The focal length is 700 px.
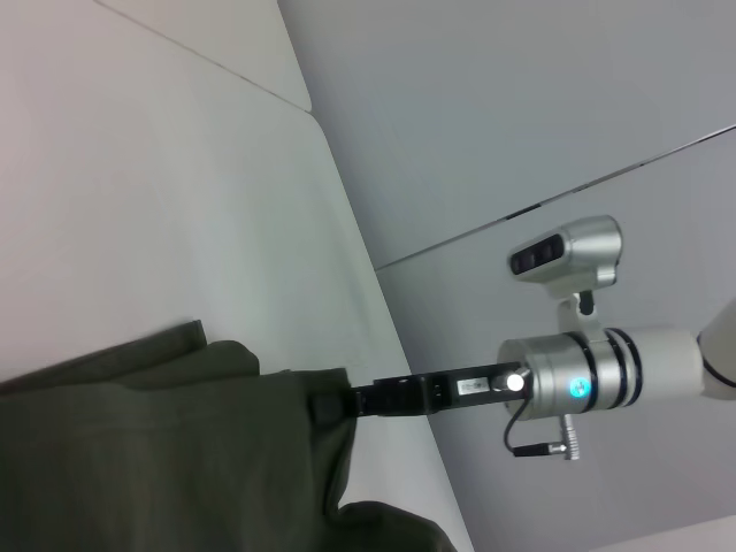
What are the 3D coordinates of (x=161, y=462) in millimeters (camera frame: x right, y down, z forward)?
(-99, 91, 353)

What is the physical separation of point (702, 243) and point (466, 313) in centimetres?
25.7

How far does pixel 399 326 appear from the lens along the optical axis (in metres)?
0.843

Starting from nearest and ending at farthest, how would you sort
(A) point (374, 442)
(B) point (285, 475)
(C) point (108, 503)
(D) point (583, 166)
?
(C) point (108, 503), (B) point (285, 475), (A) point (374, 442), (D) point (583, 166)

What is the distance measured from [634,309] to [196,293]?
503 millimetres

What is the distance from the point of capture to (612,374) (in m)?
0.510

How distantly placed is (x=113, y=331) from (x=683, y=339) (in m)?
0.401

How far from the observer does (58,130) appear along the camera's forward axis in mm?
391

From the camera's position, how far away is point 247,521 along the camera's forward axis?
39.7 centimetres

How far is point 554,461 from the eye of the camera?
0.787m

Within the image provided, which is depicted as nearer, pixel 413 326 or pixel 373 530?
pixel 373 530

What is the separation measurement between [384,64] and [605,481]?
0.532 m

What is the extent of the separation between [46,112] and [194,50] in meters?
0.230

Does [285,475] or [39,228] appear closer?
[39,228]

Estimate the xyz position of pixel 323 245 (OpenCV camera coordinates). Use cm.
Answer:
(-3.7, -3.5, 69.9)

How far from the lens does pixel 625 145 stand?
748mm

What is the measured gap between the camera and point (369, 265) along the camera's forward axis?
31.94 inches

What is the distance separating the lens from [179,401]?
38.0cm

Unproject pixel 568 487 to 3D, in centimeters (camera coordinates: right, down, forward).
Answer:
(23.1, 23.0, 78.4)

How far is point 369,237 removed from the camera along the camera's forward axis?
846 millimetres

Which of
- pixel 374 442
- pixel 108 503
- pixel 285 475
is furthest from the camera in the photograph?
pixel 374 442

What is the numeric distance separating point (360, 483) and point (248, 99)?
0.363m

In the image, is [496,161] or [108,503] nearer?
[108,503]
